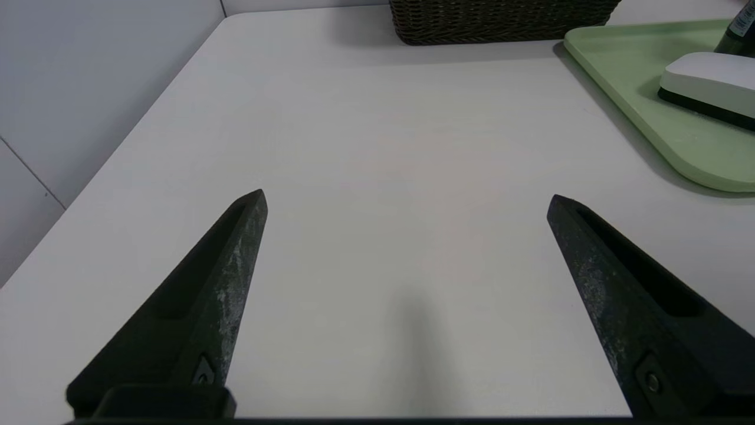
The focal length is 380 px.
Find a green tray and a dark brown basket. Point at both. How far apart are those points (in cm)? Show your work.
Green tray: at (625, 54), depth ≈ 38.8 cm
Dark brown basket: at (431, 21), depth ≈ 40.7 cm
Gap across the image ≈ 20.2 cm
Depth gap = 40.7 − 38.8 = 1.9 cm
Total distance = √(gap across the image² + depth gap²) = √(20.2² + 1.9²) = 20.3 cm
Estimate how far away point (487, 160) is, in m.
0.279
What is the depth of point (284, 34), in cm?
48.7
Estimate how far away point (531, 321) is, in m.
0.187
